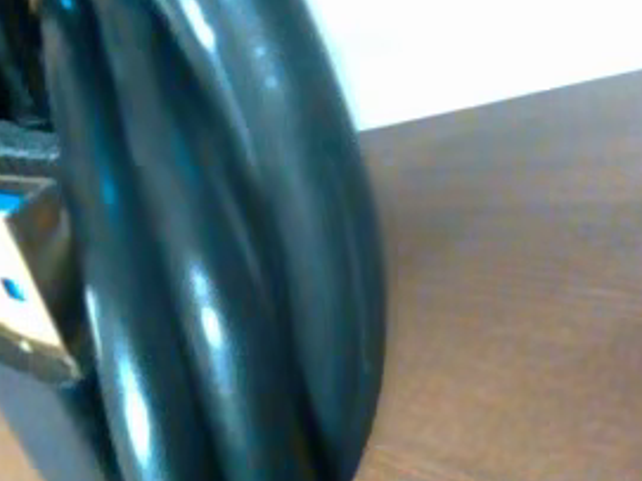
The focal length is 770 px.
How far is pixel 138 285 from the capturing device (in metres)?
0.063

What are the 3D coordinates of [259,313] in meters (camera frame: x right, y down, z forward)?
(-0.005, 0.006, 0.064)

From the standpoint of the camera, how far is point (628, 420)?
1.541ft

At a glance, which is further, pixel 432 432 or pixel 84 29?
pixel 432 432

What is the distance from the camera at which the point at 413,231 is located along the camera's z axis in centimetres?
81.4

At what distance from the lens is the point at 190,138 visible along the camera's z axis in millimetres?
64

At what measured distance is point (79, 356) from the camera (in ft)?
0.252

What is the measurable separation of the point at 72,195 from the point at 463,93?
861mm

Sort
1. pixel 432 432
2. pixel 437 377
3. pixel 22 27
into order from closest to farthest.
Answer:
pixel 22 27 < pixel 432 432 < pixel 437 377

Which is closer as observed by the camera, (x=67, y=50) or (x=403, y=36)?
(x=67, y=50)

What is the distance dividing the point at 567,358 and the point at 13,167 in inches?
19.85

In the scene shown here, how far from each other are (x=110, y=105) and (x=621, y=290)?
0.530 metres

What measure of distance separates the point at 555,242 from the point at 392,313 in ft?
0.569

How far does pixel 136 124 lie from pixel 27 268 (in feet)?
0.072

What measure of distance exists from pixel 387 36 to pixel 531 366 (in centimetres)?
46.3

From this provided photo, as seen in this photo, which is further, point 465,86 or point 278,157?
point 465,86

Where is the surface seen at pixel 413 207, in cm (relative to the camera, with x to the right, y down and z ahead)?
(9.7, -3.5, 85.1)

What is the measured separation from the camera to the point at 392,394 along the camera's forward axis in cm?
65.2

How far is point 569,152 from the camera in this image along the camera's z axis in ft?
2.294

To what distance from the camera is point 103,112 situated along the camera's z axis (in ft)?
0.214

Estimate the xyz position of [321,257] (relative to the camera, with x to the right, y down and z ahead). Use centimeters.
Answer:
(0.0, 0.1, 6.5)

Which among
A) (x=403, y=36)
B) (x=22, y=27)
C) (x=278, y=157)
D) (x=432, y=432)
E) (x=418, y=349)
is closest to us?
(x=278, y=157)

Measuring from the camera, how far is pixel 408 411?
62.2 cm
